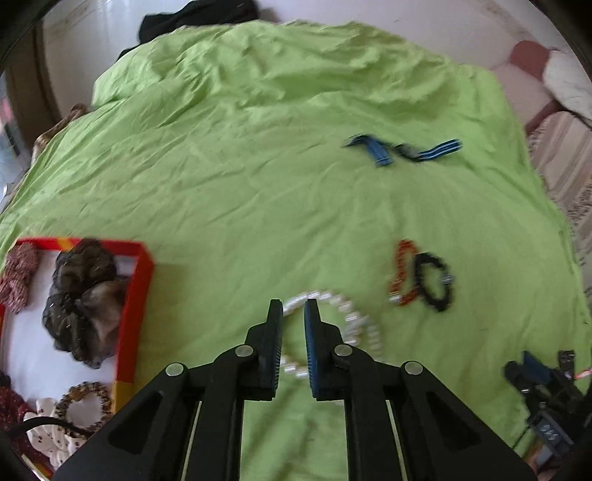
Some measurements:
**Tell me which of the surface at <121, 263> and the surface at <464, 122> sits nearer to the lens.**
The surface at <121, 263>

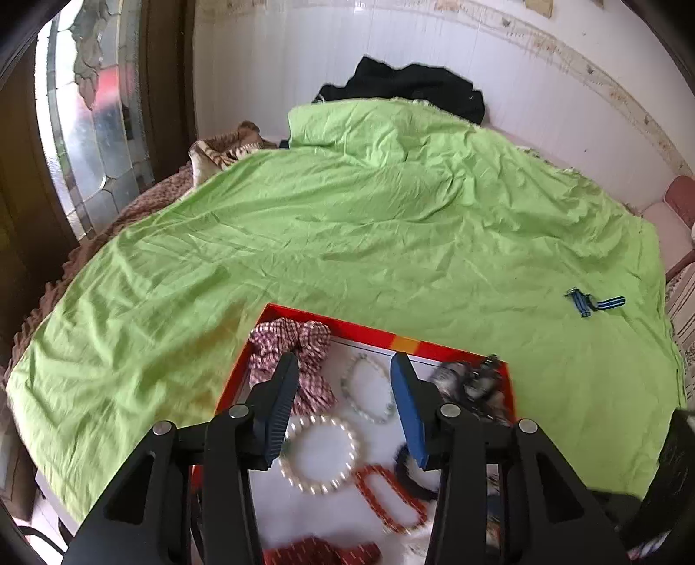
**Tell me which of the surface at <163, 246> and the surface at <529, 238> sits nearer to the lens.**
The surface at <163, 246>

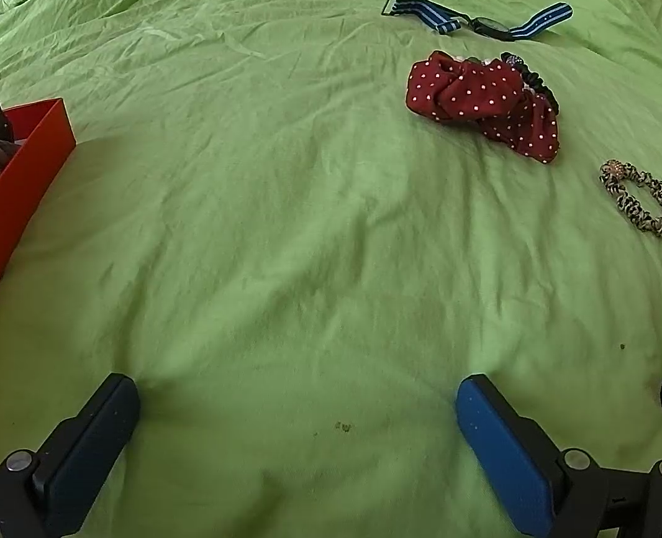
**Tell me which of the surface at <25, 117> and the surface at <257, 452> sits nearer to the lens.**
The surface at <257, 452>

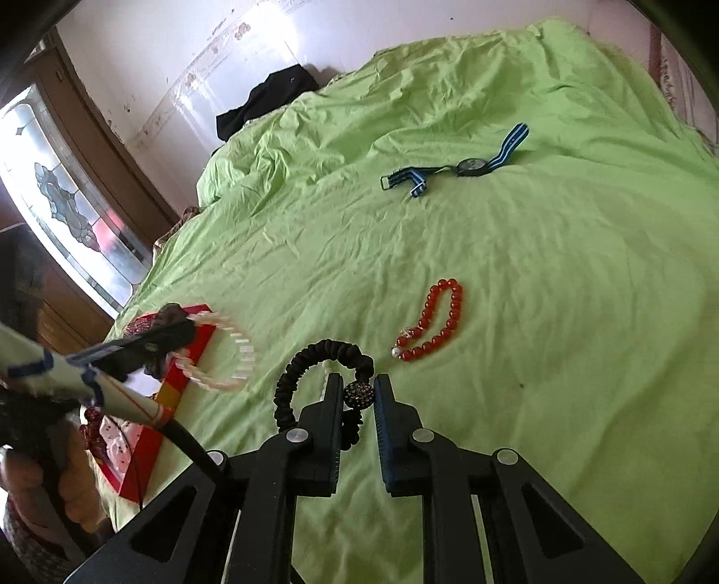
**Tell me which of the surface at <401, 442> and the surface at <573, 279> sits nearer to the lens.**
The surface at <401, 442>

